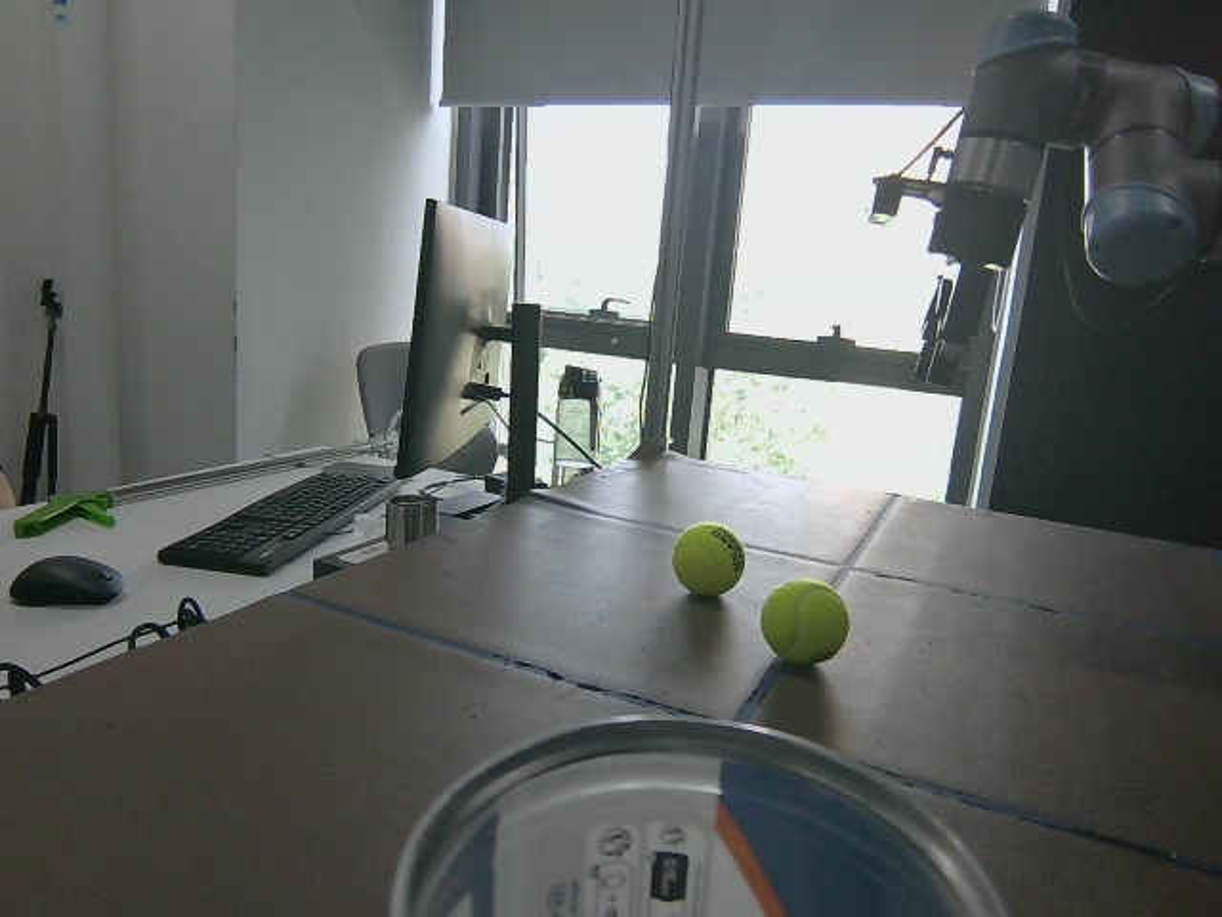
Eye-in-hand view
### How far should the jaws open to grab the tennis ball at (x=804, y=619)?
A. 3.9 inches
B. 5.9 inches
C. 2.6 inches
C.

